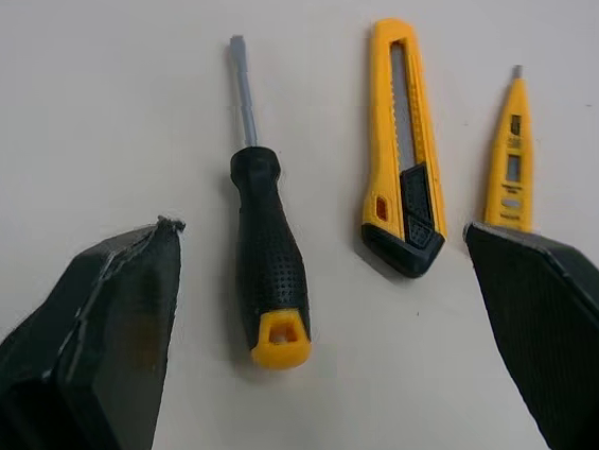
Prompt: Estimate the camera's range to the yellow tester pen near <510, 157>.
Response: It's 19.5 centimeters away.

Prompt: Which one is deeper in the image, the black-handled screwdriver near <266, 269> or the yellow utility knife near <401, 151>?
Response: the yellow utility knife

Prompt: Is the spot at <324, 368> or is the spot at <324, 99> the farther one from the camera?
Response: Looks like the spot at <324, 99>.

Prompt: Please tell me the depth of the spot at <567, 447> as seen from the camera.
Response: Approximately 6.6 centimeters.

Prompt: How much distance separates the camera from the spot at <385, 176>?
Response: It's 17.5 centimeters away.

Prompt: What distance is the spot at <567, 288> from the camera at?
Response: The camera is 6.3 centimeters from the spot at <567, 288>.

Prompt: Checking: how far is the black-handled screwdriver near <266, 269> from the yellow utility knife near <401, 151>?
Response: Just about 8.6 centimeters.

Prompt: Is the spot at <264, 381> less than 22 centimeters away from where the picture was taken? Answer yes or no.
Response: Yes.

